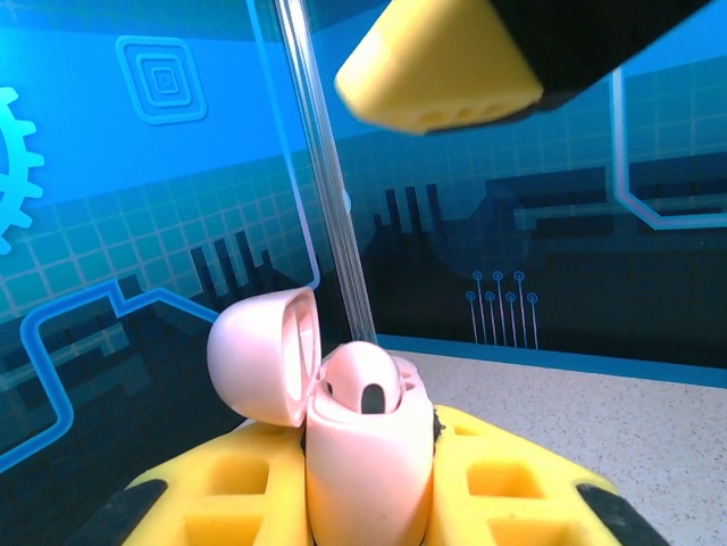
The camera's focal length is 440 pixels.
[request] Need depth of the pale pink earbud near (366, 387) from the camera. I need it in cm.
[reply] 6.6 centimeters
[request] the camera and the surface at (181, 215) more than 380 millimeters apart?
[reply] yep
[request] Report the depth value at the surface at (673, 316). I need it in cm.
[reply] 63.0 centimeters
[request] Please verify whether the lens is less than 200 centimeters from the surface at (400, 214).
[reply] yep
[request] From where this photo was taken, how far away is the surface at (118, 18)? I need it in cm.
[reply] 57.5 centimeters
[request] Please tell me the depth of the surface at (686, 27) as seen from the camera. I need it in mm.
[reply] 516 millimeters
